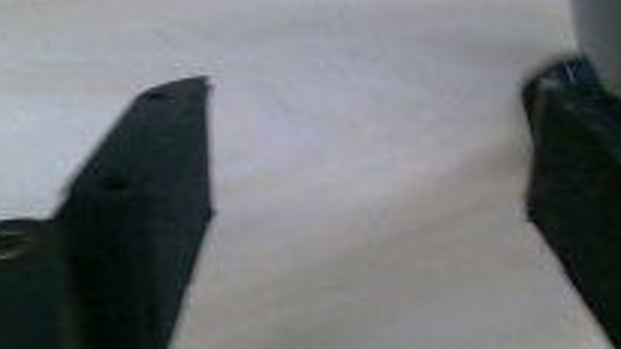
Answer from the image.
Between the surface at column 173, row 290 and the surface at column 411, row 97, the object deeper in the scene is the surface at column 411, row 97.
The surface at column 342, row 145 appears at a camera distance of 19.3 cm.
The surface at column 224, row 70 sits 19.3 cm from the camera.
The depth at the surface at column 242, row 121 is 18.9 cm.
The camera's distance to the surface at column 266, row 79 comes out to 19.5 cm.
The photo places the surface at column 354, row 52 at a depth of 20.4 cm.
